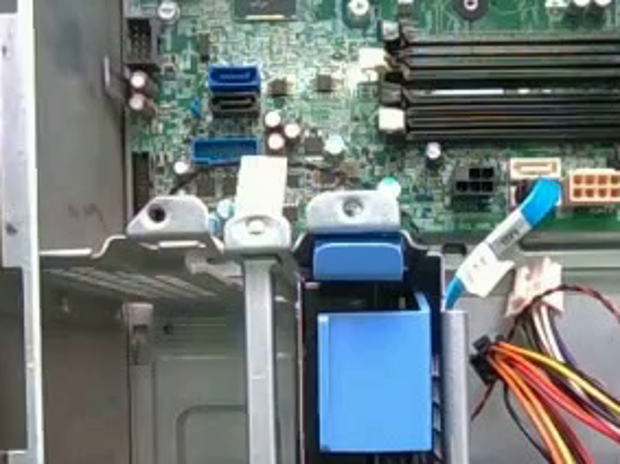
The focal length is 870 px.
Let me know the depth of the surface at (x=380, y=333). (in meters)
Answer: approx. 0.159 m
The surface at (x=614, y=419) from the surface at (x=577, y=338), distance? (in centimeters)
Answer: approx. 6.9 cm
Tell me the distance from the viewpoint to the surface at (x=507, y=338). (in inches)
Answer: approx. 11.8 in
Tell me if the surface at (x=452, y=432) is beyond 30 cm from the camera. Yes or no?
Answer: no
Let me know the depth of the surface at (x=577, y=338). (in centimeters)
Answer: approx. 30.3 cm
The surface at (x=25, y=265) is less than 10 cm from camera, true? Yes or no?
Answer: no
